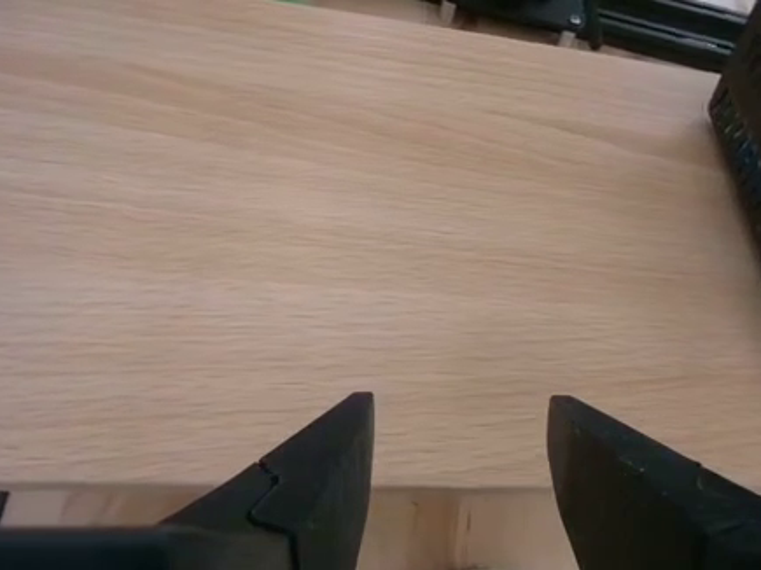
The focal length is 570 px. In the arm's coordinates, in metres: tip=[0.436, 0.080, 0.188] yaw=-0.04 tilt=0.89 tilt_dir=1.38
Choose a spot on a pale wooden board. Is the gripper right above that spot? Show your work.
Pale wooden board: at (258, 221)
Where the gripper would land: (419, 482)
Error right in the image ≈ -0.054 m
Error up in the image ≈ 0.081 m
Image right, in the arm's axes = (cos(yaw), sin(yaw)) = (cos(-0.04), sin(-0.04)) = (0.999, -0.040)
Image up, in the arm's axes = (-sin(yaw), cos(yaw)) = (0.040, 0.999)
Move = error right × image right + error up × image up = -0.054 × (0.999, -0.040) + 0.081 × (0.040, 0.999) = (-0.051, 0.083) m
Target = tip + move = (0.436, 0.080) + (-0.051, 0.083) = (0.385, 0.163) m
Length of the move = √((-0.051)² + 0.083²) = 0.097 m
Lined up (within 0.02 m)? 0.097 ≥ 0.02, so no
